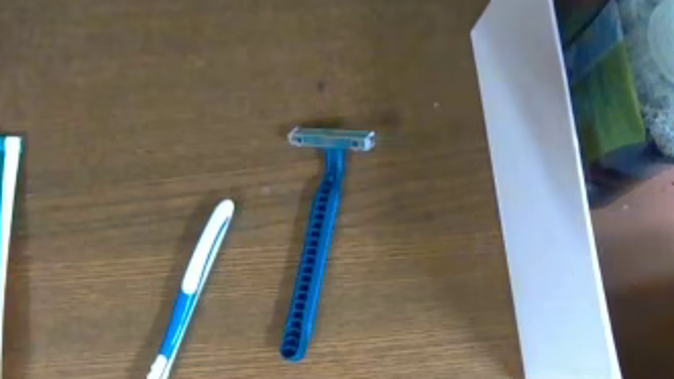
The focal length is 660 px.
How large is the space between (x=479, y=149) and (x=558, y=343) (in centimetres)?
11.1

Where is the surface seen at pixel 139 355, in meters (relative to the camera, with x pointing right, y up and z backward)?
(-0.094, -0.079, -0.308)

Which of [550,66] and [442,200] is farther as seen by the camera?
[442,200]

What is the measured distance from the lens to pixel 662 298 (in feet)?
1.100

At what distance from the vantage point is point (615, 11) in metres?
0.264

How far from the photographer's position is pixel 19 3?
0.342 m

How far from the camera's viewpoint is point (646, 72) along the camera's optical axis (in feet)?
0.812

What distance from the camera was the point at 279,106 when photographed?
34.2 centimetres

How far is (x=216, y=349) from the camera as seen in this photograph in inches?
12.27

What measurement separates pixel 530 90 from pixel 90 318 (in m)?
0.227

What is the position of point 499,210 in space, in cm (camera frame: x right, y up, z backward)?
(8.2, -1.1, -33.9)

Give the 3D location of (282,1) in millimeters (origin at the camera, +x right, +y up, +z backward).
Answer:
(-29, 100, -355)

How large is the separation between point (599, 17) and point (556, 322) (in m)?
0.127

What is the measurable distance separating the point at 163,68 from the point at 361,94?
103 mm

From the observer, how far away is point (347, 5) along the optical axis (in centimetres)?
35.7

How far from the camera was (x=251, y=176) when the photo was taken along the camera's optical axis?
1.090ft

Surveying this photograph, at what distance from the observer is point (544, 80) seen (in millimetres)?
270

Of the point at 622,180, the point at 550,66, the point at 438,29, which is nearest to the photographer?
the point at 550,66

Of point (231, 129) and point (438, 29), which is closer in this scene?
point (231, 129)

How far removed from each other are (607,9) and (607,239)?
4.87 inches

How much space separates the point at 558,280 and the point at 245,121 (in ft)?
0.554

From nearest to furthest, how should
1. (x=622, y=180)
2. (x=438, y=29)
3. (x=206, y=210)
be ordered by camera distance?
1. (x=622, y=180)
2. (x=206, y=210)
3. (x=438, y=29)

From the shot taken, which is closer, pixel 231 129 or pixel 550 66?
pixel 550 66
